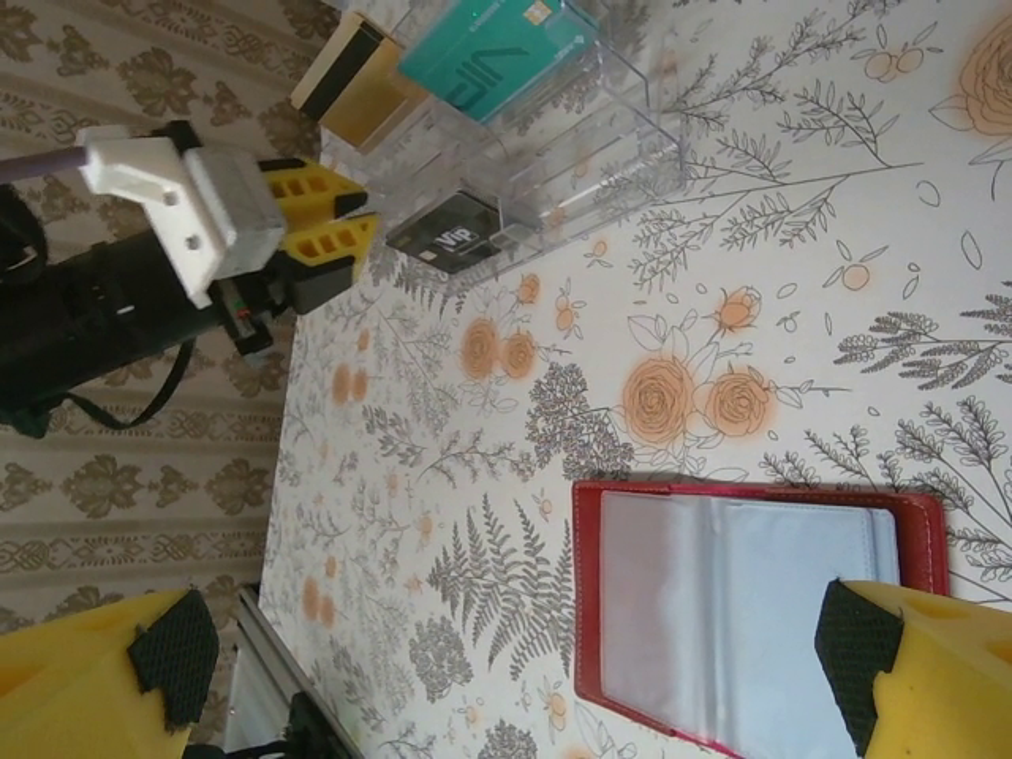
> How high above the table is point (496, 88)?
0.059 metres
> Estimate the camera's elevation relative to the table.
0.230 metres
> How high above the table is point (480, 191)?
0.044 metres
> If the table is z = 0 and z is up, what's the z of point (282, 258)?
0.135 metres
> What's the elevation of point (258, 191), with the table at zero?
0.163 metres
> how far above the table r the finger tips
0.168 metres
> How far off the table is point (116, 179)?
0.211 metres
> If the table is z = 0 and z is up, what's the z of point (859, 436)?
0.000 metres
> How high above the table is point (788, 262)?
0.000 metres
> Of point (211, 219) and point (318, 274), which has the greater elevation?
Point (211, 219)
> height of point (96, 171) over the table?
0.217 metres
